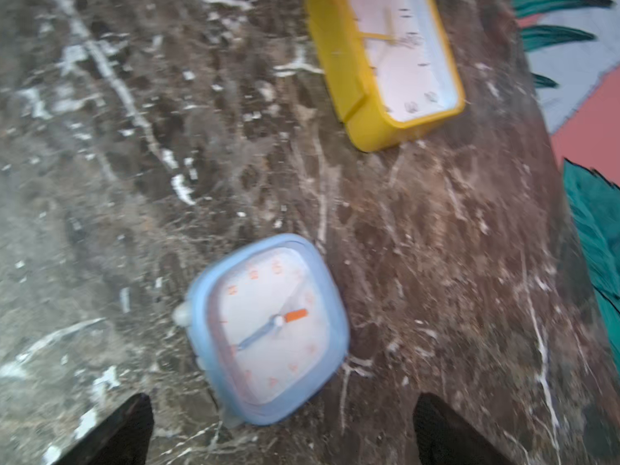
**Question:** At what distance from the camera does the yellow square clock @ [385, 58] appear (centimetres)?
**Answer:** approx. 23.4 cm

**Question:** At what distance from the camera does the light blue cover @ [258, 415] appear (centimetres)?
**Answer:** approx. 15.0 cm

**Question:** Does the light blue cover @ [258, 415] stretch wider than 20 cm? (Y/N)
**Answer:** N

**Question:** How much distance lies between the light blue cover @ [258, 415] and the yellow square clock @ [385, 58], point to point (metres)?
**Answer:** approx. 0.267 m

